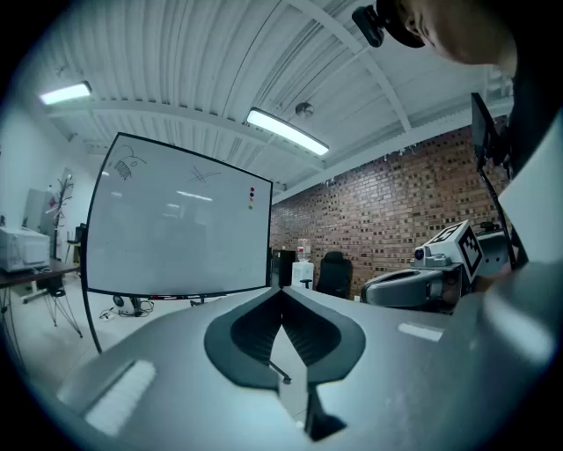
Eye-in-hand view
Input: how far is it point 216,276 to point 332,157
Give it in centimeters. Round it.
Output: 280 cm
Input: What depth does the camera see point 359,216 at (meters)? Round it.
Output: 1.90 m
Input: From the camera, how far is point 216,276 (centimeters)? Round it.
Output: 76 cm
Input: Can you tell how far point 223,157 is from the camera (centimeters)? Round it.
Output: 256 cm
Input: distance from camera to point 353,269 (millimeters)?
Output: 1846 mm
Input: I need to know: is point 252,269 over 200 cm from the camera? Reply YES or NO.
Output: NO
